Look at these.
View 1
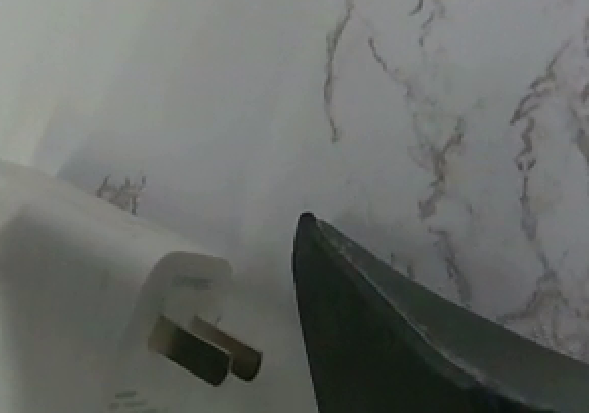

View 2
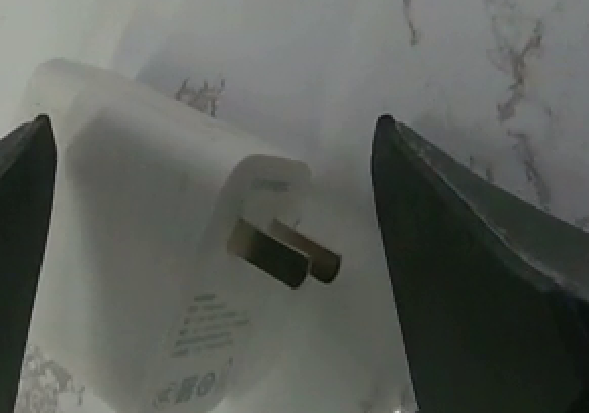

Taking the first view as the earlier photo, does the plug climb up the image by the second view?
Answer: yes
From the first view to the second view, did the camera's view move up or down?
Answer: down
